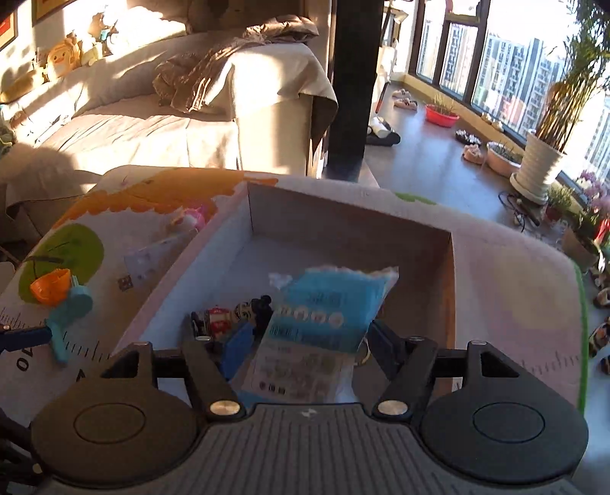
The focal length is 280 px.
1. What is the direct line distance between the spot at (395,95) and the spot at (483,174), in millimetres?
~1607 mm
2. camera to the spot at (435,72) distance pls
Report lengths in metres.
~2.65 m
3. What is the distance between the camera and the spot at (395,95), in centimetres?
~264 cm
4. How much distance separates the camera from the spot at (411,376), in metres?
~0.07 m
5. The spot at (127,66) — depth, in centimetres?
~95 cm
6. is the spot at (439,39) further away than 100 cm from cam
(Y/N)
Y
